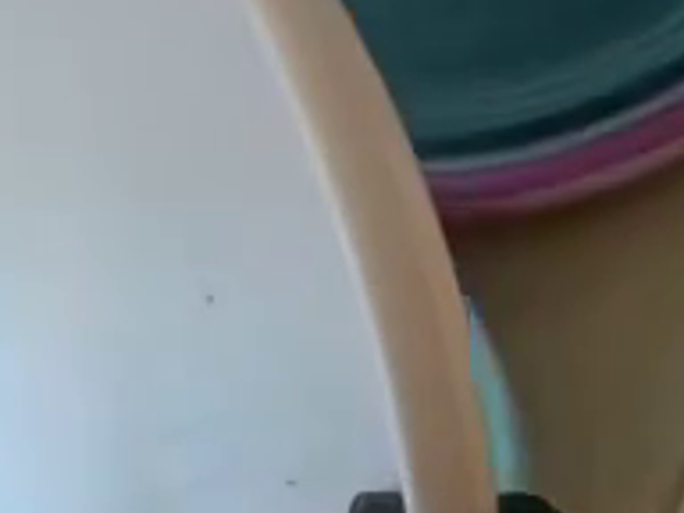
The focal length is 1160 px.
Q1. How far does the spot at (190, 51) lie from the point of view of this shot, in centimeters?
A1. 12.8

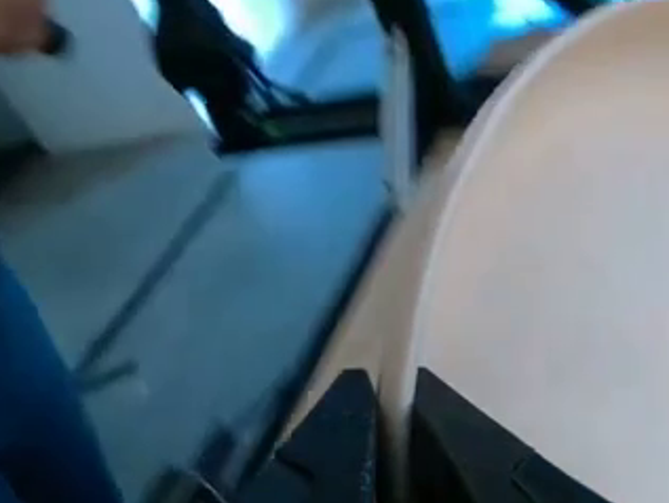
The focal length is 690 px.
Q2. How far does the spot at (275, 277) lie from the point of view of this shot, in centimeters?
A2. 211.6

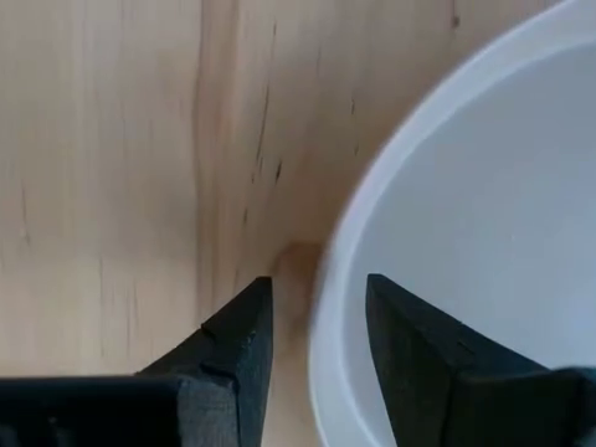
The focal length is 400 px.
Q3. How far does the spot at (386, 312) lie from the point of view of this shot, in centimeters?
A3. 8.7

